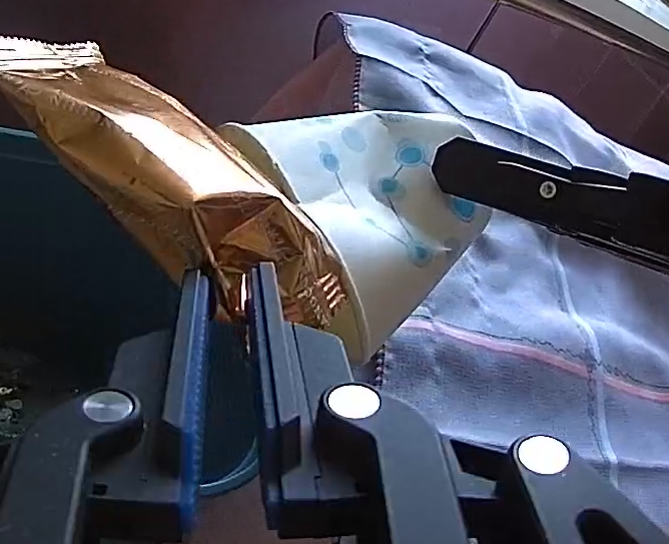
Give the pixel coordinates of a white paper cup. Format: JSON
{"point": [379, 222]}
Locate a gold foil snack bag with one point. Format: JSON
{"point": [158, 182]}
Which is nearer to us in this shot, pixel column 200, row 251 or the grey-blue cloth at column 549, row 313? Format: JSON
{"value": "pixel column 200, row 251"}
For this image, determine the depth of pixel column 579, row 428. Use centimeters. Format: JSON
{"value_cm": 27.0}
